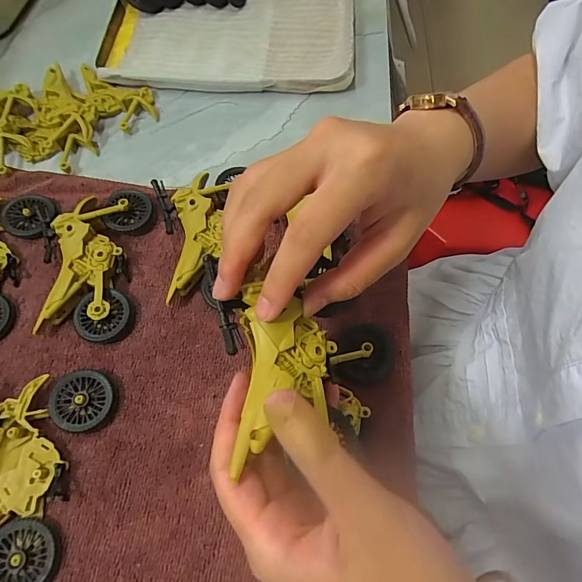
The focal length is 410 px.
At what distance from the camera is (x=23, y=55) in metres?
0.392

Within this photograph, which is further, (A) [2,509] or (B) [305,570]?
(A) [2,509]

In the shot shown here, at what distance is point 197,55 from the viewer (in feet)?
1.292

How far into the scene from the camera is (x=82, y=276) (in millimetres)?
275

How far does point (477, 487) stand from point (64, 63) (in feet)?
1.678

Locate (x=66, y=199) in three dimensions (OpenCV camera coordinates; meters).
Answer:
(-0.176, -0.072, 0.319)

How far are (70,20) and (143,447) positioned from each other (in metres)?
0.437

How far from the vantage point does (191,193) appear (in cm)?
29.7

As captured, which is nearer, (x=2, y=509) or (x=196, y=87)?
(x=2, y=509)

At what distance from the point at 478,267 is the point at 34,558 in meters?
0.418

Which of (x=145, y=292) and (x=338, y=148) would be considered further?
(x=145, y=292)

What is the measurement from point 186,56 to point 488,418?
0.411 m

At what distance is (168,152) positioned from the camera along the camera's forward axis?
349 mm

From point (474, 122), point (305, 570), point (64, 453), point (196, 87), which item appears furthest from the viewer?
point (196, 87)

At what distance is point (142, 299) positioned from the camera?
28.4 cm

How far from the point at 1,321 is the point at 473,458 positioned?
1.120 ft

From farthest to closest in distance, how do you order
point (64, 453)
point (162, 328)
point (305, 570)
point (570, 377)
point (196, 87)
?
1. point (196, 87)
2. point (162, 328)
3. point (64, 453)
4. point (570, 377)
5. point (305, 570)

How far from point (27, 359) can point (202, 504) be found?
148 millimetres

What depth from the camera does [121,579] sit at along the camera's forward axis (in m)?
0.214

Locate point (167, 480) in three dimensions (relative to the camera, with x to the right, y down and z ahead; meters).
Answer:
(-0.072, 0.110, 0.236)

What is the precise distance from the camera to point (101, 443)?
0.242 m

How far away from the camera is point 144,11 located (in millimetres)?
415

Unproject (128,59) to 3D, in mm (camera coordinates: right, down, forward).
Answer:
(-156, -222, 390)
